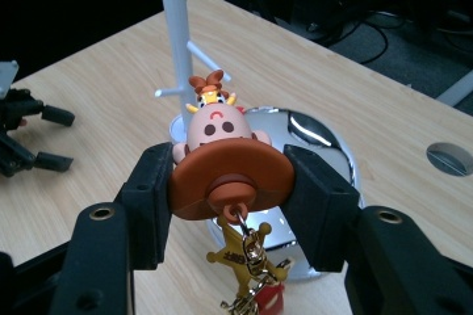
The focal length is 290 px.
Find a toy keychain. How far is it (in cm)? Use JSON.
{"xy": [230, 180], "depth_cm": 8.9}
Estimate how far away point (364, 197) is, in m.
0.31
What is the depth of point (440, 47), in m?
1.38
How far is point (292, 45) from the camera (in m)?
0.48
